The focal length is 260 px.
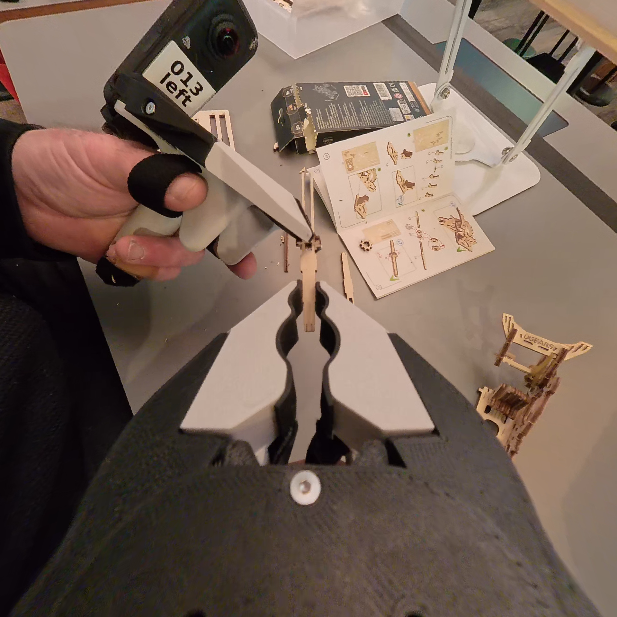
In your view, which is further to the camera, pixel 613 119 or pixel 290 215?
pixel 613 119

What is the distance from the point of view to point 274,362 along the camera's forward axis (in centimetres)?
8.2

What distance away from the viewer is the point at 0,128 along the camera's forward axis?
0.145m

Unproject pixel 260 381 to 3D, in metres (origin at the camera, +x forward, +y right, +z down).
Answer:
(0.076, -0.014, 0.021)

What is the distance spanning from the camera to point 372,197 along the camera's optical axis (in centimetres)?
29.2

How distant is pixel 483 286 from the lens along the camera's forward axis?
285mm

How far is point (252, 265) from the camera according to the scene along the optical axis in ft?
0.634

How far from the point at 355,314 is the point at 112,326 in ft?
0.771

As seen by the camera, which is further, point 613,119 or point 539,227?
point 613,119

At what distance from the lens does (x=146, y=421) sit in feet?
0.213

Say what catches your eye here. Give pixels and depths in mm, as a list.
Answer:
- black box [350, 110]: 327 mm
- partly built wooden model [521, 394]: 208 mm
- loose gear [366, 246]: 288 mm
- pale forked wooden stick [307, 267]: 138 mm
- small wooden gear [309, 241]: 136 mm
- open instruction booklet [400, 213]: 305 mm

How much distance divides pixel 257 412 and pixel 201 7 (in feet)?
0.753

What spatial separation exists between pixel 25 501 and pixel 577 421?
418 millimetres

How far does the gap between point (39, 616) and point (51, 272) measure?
306 millimetres

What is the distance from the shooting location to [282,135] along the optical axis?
324 mm

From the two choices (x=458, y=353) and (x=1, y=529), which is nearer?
(x=1, y=529)

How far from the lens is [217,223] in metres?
0.143

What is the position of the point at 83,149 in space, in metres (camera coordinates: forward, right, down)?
(0.139, -0.121, -0.085)
